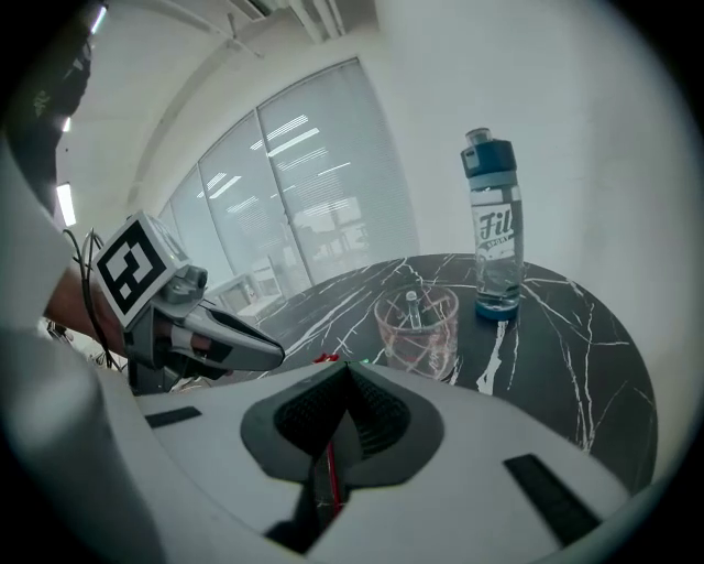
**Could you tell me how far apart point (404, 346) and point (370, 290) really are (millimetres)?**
300 mm

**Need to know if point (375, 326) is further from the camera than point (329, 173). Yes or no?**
no

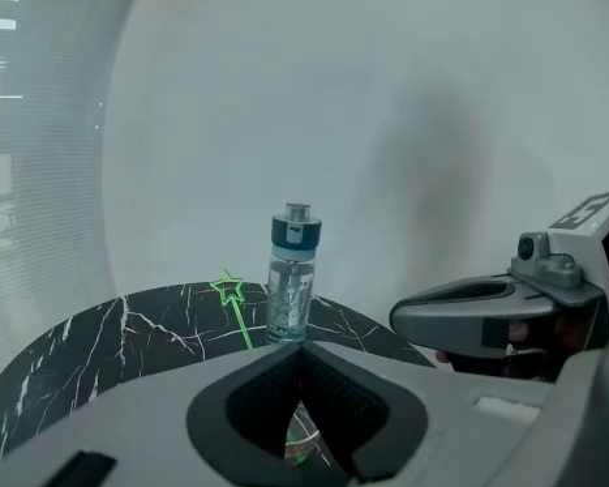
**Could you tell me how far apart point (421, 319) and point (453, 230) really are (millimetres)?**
508 mm

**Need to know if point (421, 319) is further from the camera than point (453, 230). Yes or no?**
no

